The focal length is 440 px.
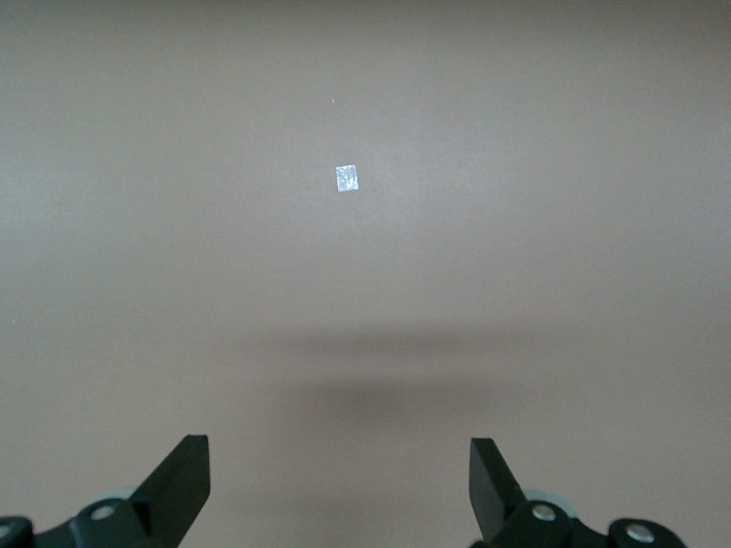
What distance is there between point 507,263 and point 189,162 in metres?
0.404

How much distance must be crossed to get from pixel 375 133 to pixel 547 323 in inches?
12.06

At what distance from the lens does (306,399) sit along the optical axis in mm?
559

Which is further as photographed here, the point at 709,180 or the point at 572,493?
the point at 572,493

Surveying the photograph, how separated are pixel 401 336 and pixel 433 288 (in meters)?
0.071

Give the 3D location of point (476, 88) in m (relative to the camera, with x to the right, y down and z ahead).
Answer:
(0.124, -0.220, 0.508)

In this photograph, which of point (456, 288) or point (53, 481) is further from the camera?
point (53, 481)

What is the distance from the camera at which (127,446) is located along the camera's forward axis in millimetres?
583

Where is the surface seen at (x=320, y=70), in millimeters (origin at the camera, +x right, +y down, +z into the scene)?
(-57, -245, 517)

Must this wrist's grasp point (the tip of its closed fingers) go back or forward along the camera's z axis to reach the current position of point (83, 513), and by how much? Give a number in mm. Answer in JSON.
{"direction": "back", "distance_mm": 60}

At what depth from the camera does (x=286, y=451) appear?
1.864 ft

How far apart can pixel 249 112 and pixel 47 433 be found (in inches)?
19.77

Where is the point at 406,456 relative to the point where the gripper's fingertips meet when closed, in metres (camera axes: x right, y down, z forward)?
(0.057, 0.162, 0.394)

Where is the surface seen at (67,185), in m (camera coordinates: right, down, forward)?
(-0.379, -0.118, 0.552)

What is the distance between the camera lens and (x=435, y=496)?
56.1 cm

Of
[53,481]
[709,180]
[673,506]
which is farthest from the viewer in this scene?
[53,481]

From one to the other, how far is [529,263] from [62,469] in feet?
2.192

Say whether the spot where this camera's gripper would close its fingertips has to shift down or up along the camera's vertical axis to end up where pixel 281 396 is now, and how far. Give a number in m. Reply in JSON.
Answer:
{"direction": "down", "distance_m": 0.087}

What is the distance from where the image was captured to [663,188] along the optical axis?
505mm

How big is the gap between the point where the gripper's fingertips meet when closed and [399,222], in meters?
0.390

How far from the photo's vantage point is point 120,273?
559 mm

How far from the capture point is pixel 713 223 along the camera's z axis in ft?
1.659

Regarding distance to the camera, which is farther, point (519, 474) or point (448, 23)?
point (519, 474)

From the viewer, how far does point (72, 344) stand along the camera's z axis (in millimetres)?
573

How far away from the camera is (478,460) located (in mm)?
138

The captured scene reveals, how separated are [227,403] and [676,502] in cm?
57.3

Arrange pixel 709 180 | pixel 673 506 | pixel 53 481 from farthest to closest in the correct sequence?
pixel 53 481
pixel 673 506
pixel 709 180
